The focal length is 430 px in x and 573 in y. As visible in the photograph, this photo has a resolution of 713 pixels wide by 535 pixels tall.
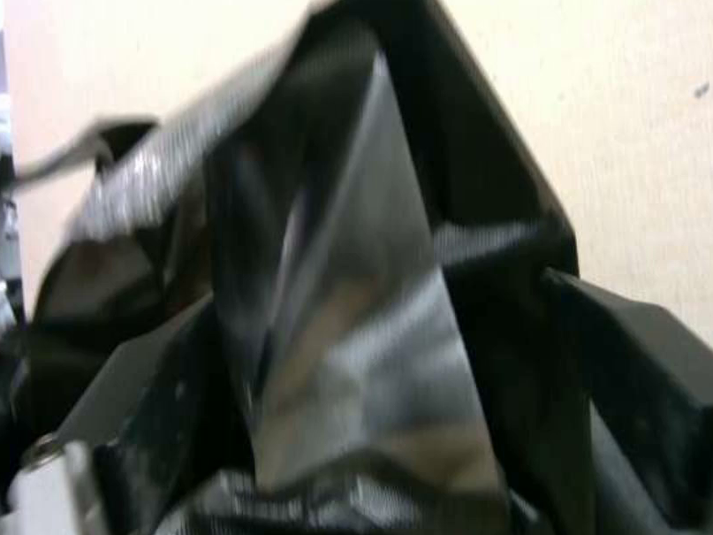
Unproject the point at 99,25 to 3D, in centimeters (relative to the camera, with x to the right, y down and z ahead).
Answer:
(-27.3, -19.3, 44.5)

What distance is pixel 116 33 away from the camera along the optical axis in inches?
16.82

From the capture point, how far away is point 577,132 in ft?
0.715

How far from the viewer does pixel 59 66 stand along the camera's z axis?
495 millimetres

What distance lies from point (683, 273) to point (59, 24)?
621 millimetres

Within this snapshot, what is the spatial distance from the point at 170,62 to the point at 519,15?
0.975 feet

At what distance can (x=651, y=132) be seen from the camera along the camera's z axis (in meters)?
0.203

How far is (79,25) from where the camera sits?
0.471 metres

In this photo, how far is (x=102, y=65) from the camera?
1.451ft

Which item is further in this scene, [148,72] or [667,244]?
[148,72]

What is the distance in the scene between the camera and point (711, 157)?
0.634ft

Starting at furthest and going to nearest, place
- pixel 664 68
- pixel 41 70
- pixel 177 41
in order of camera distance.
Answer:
pixel 41 70
pixel 177 41
pixel 664 68

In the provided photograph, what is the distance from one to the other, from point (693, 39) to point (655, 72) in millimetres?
17

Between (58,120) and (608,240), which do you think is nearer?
(608,240)

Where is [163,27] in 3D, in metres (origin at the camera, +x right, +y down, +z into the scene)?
(-0.176, -0.163, 0.383)

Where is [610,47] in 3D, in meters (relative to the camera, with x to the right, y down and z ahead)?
(0.123, -0.080, 0.208)

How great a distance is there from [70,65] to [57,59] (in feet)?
0.115

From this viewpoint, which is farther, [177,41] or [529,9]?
[177,41]

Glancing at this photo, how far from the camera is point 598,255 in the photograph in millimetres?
219

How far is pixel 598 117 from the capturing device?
21.3cm

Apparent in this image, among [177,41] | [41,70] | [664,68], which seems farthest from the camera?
[41,70]

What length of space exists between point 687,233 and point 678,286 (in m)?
0.019

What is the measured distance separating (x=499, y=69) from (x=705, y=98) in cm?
9.2
